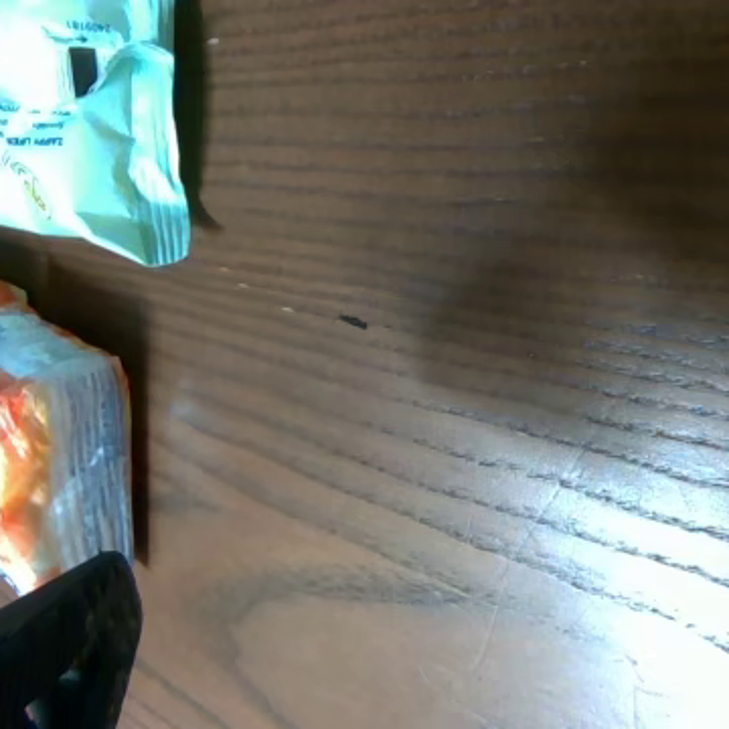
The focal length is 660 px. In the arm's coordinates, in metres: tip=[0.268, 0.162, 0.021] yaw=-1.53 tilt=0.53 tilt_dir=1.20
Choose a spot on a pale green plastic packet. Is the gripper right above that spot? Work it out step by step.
Pale green plastic packet: at (13, 88)
Going straight down, the gripper lands at: (544, 509)
Gap right in the picture ~ -0.110 m
Gap up in the picture ~ 0.080 m
Picture right, in the arm's axes = (cos(yaw), sin(yaw)) = (cos(-1.53), sin(-1.53)) = (0.041, -0.999)
Picture up, in the arm's axes = (-sin(yaw), cos(yaw)) = (0.999, 0.041)
Move = gap right * picture right + gap up * picture up = -0.110 * (0.041, -0.999) + 0.080 * (0.999, 0.041) = (0.075, 0.113) m
Target = tip + move = (0.268, 0.162) + (0.075, 0.113) = (0.343, 0.275) m
Length of the move = sqrt(0.075**2 + 0.113**2) = 0.136 m
Lined up (within 0.02 m)? 0.136 >= 0.02, so no
